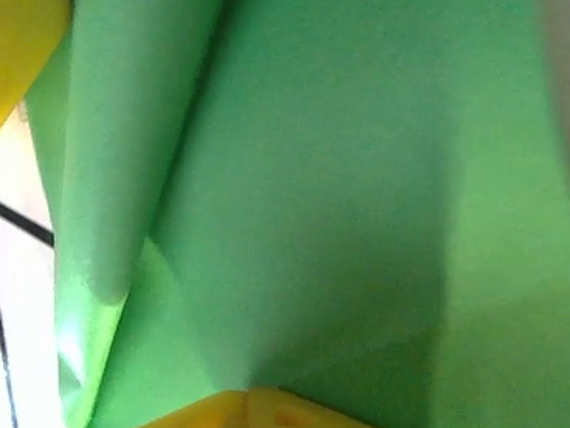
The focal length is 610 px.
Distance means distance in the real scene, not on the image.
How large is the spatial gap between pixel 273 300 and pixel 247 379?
17mm

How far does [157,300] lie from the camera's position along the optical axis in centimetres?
10.3

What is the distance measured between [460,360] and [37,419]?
0.423ft

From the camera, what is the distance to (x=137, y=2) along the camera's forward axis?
2.54 inches

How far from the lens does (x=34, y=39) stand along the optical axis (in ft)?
0.293

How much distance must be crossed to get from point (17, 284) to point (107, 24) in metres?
0.094

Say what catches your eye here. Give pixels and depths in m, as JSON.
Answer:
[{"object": "paper", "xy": [358, 129], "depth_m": 0.068}]

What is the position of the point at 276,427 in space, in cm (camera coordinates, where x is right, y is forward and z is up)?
(-0.1, 7.8, -2.7)

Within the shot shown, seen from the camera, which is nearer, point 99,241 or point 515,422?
point 515,422

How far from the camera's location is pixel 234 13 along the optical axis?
2.89 inches

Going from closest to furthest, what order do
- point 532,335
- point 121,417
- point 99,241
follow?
1. point 532,335
2. point 99,241
3. point 121,417

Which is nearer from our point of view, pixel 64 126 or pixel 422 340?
pixel 422 340

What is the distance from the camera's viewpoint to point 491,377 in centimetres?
6.6

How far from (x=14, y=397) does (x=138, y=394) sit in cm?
7.0

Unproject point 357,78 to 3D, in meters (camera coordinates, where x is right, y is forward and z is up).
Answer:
(0.008, 0.066, 0.015)

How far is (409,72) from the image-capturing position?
2.46 inches

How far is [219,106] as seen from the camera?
80mm

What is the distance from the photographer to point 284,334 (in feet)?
0.281
